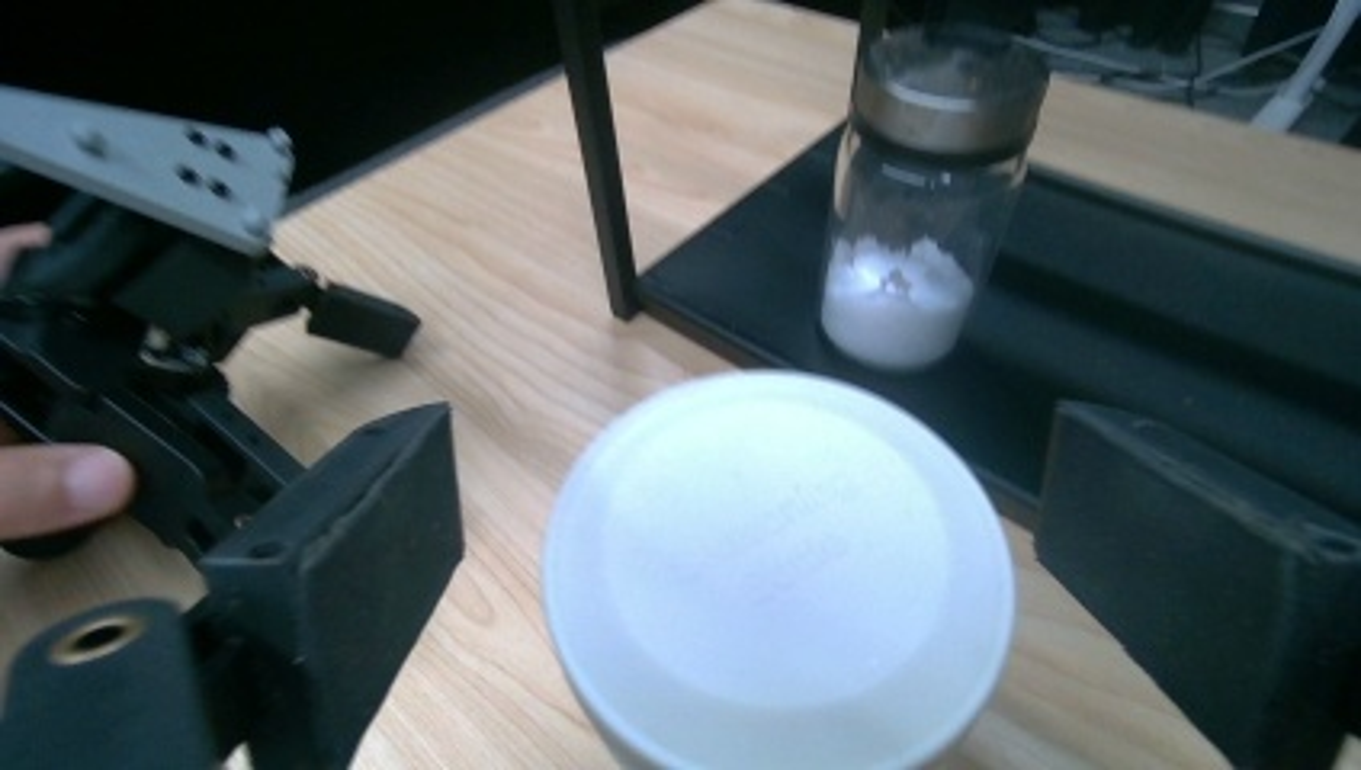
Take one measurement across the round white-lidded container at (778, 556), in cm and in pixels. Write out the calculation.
Physical size: about 5.4 cm
Edges: (544, 571), (1012, 571)
Apparent size = 1012 - 544 = 468 px
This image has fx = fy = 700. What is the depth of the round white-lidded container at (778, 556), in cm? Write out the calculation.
Distance = focal length * physical size / apparent size = 700 * 5.4 / 468 = 8.1 cm
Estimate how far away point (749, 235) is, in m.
0.330
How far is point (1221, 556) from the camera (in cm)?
6.8
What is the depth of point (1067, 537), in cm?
9.1
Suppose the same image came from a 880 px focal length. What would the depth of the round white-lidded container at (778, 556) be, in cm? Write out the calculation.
Distance = focal length * physical size / apparent size = 880 * 5.4 / 468 = 10.2 cm
